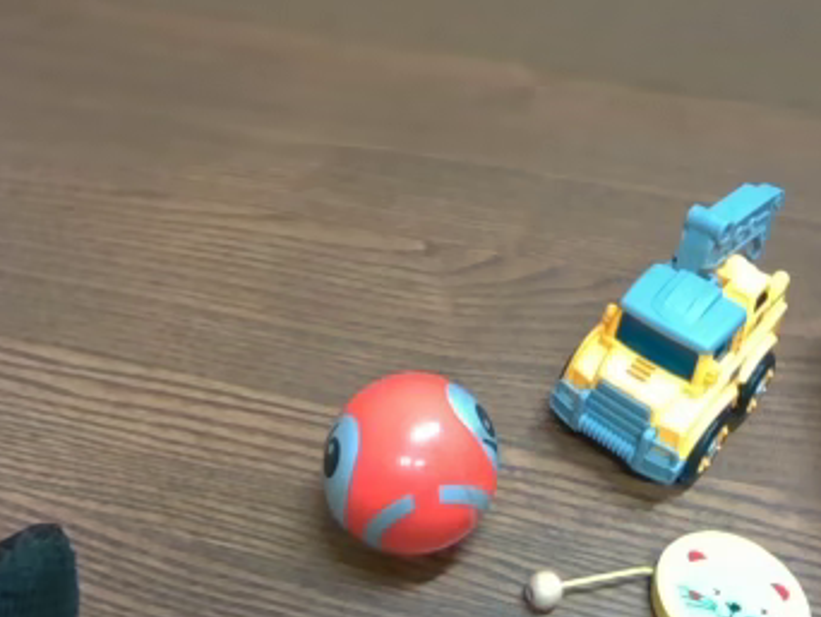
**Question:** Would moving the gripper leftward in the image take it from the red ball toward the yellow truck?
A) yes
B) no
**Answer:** B) no

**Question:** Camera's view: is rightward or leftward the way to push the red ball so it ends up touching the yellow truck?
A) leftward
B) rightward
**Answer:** B) rightward

